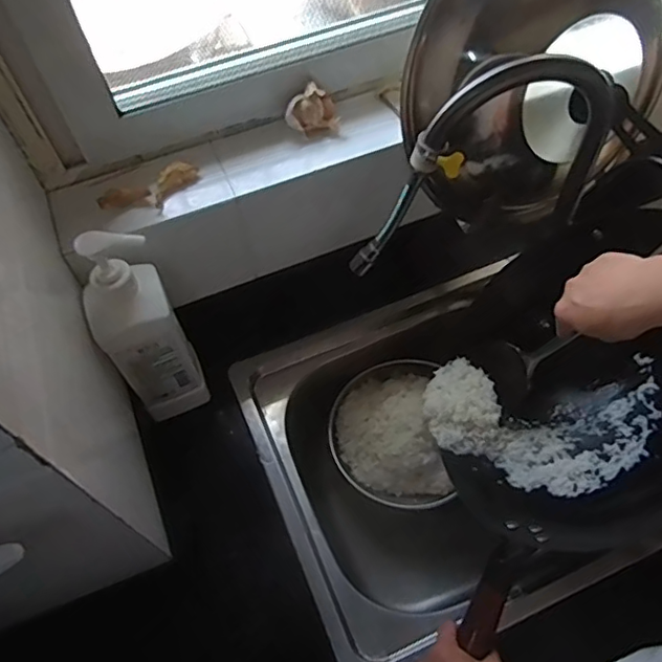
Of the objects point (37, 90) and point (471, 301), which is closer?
point (37, 90)

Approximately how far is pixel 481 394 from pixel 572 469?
127mm

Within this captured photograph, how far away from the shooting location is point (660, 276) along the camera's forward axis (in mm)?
437

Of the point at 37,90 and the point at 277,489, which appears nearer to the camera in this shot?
the point at 37,90

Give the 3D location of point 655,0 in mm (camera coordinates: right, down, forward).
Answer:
(359, -366, 655)

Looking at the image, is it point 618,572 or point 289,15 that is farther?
point 289,15

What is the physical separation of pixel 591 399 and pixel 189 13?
31.77 inches

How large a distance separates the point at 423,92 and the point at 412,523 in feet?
1.861

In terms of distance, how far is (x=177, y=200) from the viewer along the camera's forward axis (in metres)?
0.636

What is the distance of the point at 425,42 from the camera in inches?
24.21

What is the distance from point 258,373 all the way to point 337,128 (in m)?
0.318

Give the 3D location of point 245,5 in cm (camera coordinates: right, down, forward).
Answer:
(-13.1, -49.9, 90.7)

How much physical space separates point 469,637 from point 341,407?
0.345 metres

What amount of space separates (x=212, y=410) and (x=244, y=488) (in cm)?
10.4

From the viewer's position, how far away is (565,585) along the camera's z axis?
654mm

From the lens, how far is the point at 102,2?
2.901 feet

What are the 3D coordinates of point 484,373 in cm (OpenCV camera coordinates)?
(18.6, 5.1, 71.8)

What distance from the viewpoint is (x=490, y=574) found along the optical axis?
567mm

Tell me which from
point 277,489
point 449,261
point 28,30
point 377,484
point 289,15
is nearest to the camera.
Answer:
point 28,30

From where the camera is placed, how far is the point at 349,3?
859mm

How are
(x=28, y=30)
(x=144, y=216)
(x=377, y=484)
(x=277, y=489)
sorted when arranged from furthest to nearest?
1. (x=377, y=484)
2. (x=277, y=489)
3. (x=144, y=216)
4. (x=28, y=30)

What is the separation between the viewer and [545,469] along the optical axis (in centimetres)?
66.8

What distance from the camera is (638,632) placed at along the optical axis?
627 millimetres
